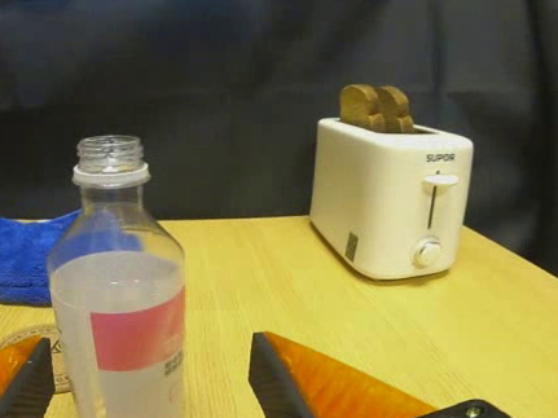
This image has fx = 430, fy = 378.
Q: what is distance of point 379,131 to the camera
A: 40.9 cm
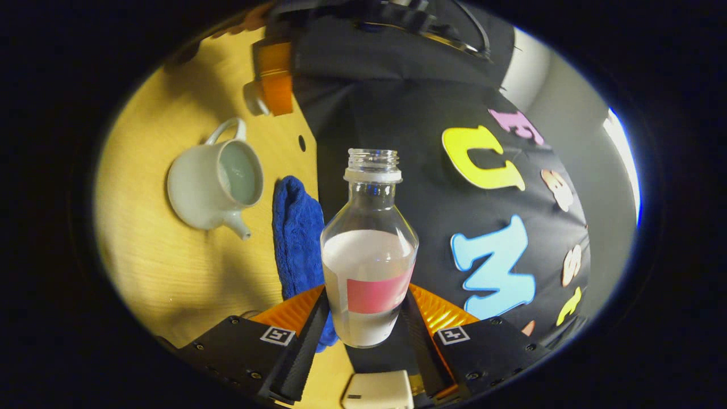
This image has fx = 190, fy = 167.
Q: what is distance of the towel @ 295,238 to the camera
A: 26.9 cm
